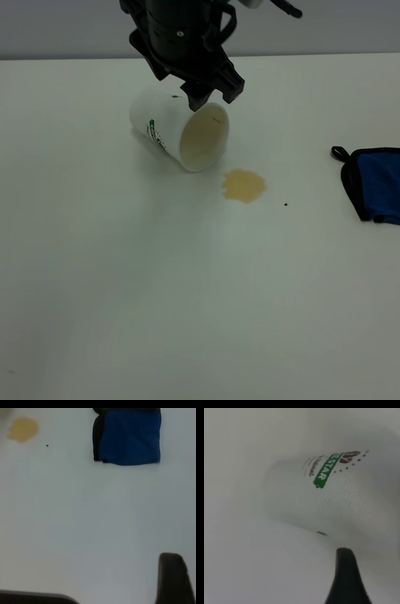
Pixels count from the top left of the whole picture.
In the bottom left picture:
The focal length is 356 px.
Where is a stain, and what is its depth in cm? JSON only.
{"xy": [23, 430], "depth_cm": 60.7}
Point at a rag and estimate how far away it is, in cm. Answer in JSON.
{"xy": [128, 434], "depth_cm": 57.8}
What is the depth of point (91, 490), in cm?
54.1
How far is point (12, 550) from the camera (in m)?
0.497
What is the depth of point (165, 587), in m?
0.100
